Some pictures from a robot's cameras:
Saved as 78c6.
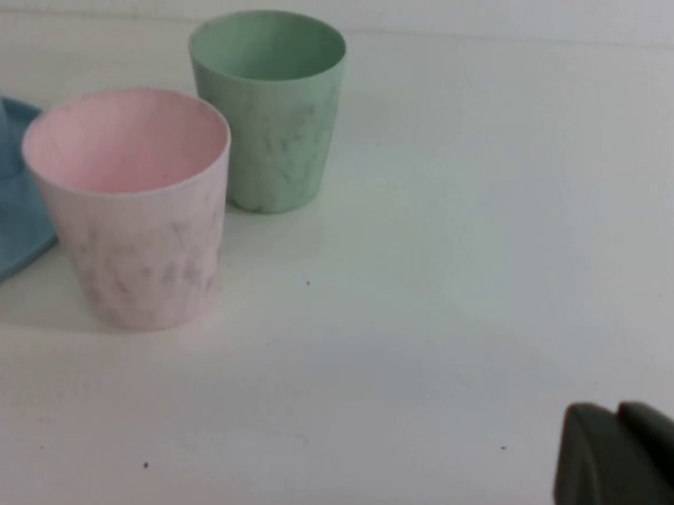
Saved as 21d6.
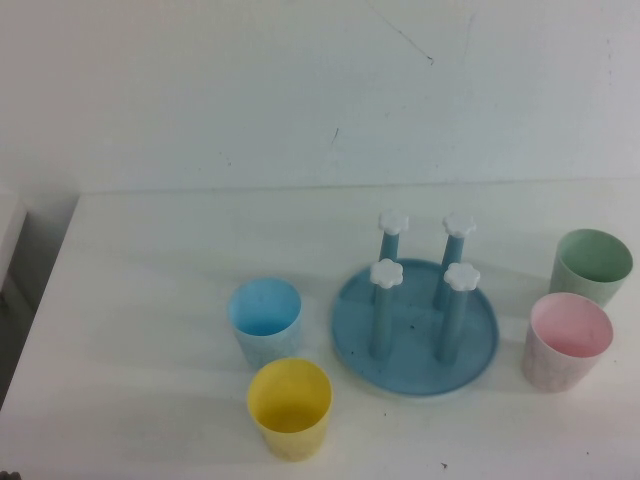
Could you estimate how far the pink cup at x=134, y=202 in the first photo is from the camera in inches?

9.8

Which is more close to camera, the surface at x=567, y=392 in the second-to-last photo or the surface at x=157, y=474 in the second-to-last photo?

surface at x=157, y=474 in the second-to-last photo

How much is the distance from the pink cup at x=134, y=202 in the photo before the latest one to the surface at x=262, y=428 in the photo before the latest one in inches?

4.1

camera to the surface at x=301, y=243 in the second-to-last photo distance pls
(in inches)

14.5

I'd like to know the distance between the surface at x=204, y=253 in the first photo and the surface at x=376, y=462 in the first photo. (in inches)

4.4

